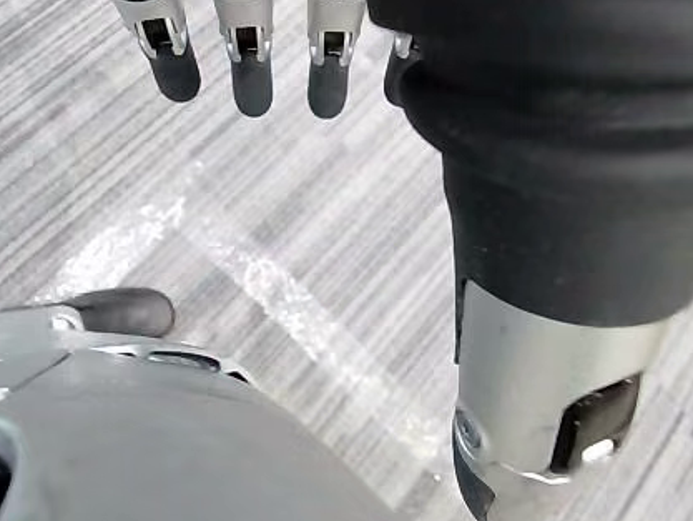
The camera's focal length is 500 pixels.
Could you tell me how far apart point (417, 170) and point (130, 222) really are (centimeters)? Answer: 36.5cm
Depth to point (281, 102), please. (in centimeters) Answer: 60.5cm
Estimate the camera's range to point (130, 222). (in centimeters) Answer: 53.6cm
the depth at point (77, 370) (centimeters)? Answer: 22.4cm
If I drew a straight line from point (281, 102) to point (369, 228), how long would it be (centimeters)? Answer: 19.2cm
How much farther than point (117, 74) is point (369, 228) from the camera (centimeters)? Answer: 9.9cm
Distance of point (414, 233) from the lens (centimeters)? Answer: 66.1cm
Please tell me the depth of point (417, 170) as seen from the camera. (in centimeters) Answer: 66.5cm
